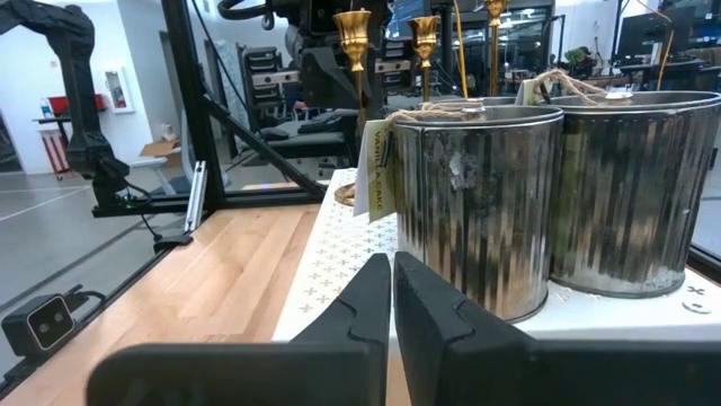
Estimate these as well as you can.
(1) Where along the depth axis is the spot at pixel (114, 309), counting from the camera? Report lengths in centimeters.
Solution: 44.8
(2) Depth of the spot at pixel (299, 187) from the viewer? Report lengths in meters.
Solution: 0.810
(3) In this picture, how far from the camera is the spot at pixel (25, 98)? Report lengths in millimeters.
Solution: 4200
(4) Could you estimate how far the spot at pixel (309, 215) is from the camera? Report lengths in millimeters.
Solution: 708
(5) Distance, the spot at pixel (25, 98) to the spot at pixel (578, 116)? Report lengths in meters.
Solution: 5.784
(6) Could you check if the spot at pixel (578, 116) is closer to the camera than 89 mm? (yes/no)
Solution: no
